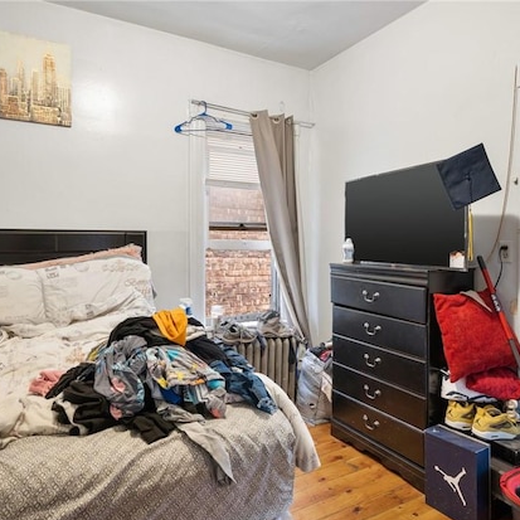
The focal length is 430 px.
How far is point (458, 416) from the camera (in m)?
2.062
